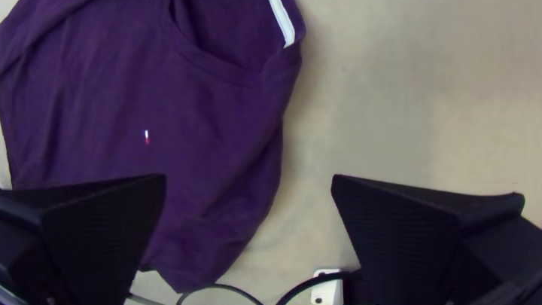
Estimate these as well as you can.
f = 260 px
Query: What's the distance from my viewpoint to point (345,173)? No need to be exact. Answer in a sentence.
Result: Point (345,173) has a depth from the camera of 8 in.
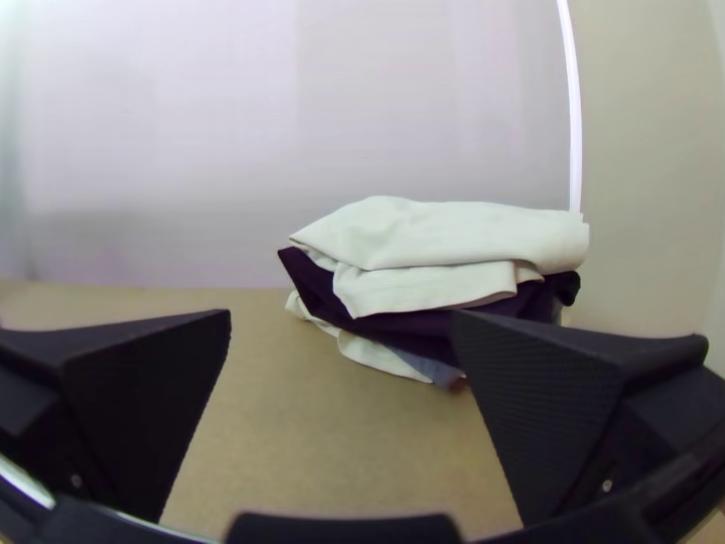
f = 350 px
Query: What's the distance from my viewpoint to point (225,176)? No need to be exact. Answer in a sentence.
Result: Point (225,176) has a depth from the camera of 23 in.
